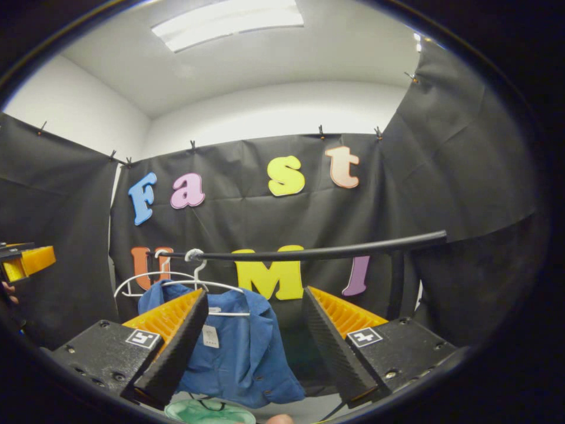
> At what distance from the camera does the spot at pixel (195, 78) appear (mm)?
It's 1569 mm away.
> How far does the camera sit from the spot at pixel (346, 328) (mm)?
About 88 mm from the camera.
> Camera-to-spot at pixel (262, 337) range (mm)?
That's 318 mm.
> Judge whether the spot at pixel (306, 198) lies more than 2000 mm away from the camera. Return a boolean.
false
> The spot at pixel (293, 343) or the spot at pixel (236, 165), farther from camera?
It's the spot at pixel (236, 165).
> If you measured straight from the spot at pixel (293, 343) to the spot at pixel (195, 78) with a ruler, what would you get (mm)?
It's about 2942 mm.
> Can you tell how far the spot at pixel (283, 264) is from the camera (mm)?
Close to 833 mm.
